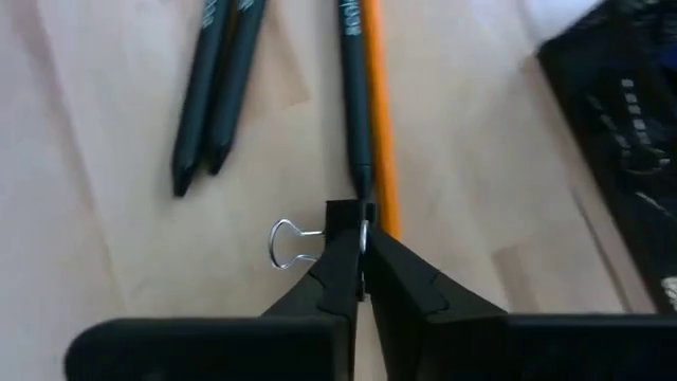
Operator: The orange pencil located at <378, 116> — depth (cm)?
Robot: 13.2 cm.
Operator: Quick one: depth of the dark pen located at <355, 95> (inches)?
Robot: 5.1 in.
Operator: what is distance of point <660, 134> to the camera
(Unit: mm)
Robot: 123 mm.
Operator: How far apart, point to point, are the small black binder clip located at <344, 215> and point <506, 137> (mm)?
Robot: 78 mm.
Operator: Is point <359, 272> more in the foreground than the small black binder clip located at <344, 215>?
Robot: Yep.
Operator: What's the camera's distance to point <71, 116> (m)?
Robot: 0.126 m.
